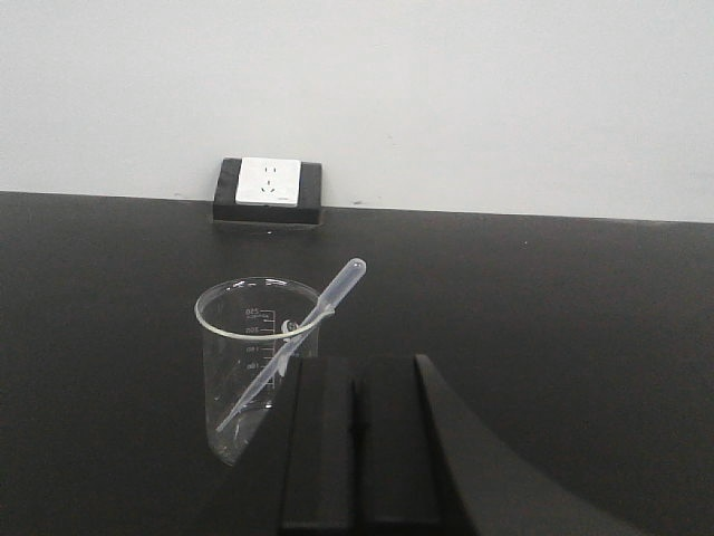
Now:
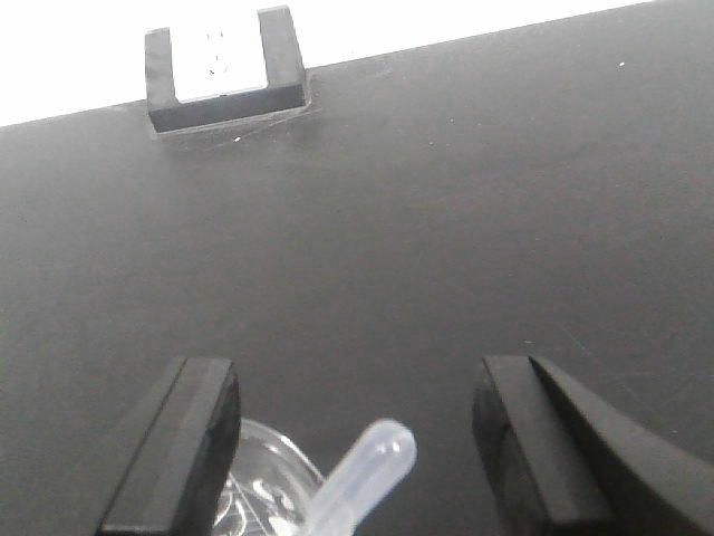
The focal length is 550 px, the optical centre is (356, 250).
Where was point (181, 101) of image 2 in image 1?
[237, 202]
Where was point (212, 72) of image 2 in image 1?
[263, 189]
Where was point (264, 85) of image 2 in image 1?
[295, 205]
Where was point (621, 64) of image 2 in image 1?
[525, 244]
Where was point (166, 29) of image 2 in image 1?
[239, 159]
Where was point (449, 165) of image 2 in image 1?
[402, 270]
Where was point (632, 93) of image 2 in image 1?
[525, 258]
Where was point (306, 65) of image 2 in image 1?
[322, 204]
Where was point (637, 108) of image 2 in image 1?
[525, 266]
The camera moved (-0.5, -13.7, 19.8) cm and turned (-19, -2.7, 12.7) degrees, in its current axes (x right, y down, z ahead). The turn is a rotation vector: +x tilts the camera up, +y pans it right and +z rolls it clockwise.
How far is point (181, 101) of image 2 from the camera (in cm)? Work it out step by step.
In image 1: (237, 202)
Lens distortion: small
Corrected for the turn = (237, 202) rotated by (19, 2.7, -12.7) degrees = (226, 36)
Shift in y = 36 - 101 = -65 px
Pixels from centre = 36 - 250 = -214 px
Depth = (focal length * move down - pixels from centre * move ahead) / shift = (550 * (-13.7) - (-214) * 19.8) / (-65) = (-7535 - (-4237.2)) / (-65) = -3297.8 / (-65) = 50.7 cm
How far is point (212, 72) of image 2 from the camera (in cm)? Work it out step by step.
In image 1: (263, 189)
Lens distortion: small
Corrected for the turn = (263, 189) rotated by (19, 2.7, -12.7) degrees = (249, 15)
Shift in y = 15 - 72 = -57 px
Pixels from centre = 15 - 250 = -235 px
Depth = (focal length * move down - pixels from centre * move ahead) / shift = (550 * (-13.7) - (-235) * 19.8) / (-57) = (-7535 - (-4653)) / (-57) = -2882 / (-57) = 50.6 cm
